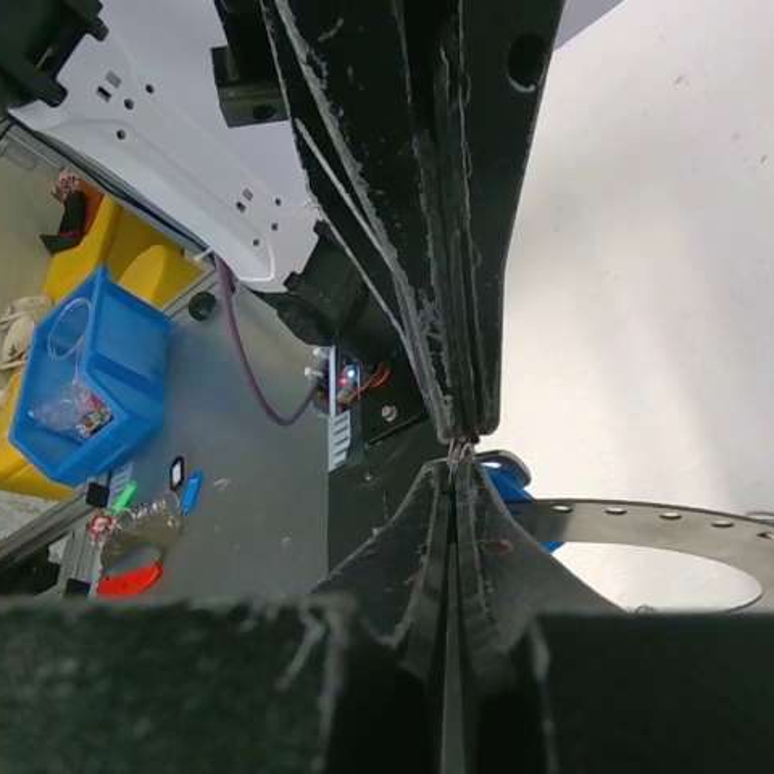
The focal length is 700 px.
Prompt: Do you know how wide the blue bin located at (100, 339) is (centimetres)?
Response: It measures about 24.2 cm.

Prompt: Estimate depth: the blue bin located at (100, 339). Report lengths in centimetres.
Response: Roughly 82.8 cm.

